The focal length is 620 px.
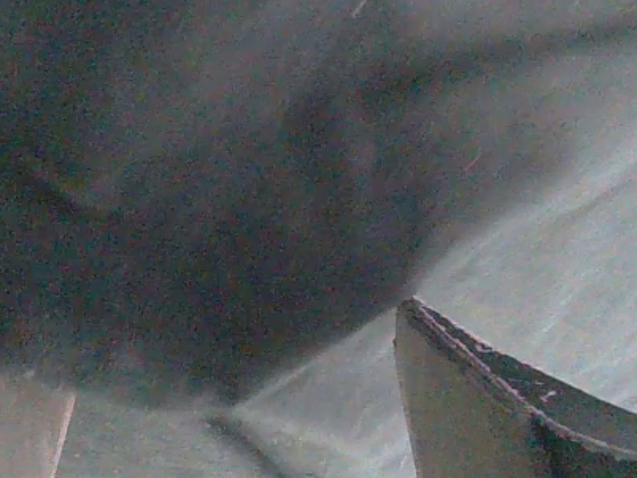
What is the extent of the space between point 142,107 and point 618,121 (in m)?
0.123

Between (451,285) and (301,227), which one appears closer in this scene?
(301,227)

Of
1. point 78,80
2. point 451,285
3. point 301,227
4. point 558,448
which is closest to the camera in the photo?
point 558,448

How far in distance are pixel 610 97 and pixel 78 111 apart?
12.7cm

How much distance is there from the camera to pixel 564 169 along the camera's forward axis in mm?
171

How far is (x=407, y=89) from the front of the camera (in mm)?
133

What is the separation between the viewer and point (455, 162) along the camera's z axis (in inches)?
6.02

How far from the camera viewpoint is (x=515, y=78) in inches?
5.63

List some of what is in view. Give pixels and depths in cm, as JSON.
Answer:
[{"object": "black cloth", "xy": [264, 88], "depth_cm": 11.9}]

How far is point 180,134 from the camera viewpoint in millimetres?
118

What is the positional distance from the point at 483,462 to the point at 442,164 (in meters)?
0.079

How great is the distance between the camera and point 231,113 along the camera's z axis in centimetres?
12.0

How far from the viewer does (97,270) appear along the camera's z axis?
0.431ft

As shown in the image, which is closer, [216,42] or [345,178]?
[216,42]

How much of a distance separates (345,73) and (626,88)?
0.079 meters

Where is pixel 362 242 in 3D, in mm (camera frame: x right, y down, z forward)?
(11, 1, 158)

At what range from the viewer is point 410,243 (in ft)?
0.544

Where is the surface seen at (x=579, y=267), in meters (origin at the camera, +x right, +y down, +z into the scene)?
(0.084, 0.009, 0.211)
